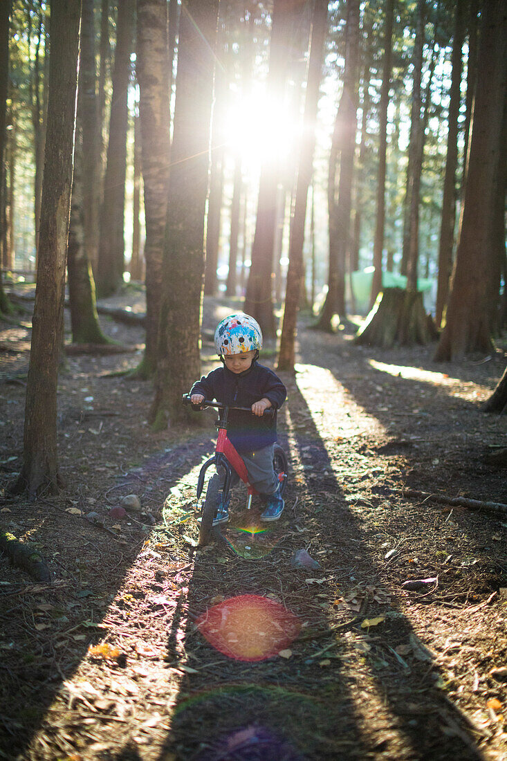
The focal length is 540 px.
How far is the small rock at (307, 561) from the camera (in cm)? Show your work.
Endpoints: (290, 562), (320, 565)
Actual size ≈ 23.2 cm
Apparent size = √((320 − 290)² + (565 − 562)²) = 30 px
Depth = focal length × actual size ÷ apparent size = 540 × 23.2 ÷ 30 = 417.6 cm
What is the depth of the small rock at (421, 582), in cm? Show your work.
Endpoints: (401, 586), (437, 581)
Actual size ≈ 25.0 cm
Apparent size = √((437 − 401)² + (586 − 581)²) = 36 px
Depth = focal length × actual size ÷ apparent size = 540 × 25.0 ÷ 36 = 375.0 cm
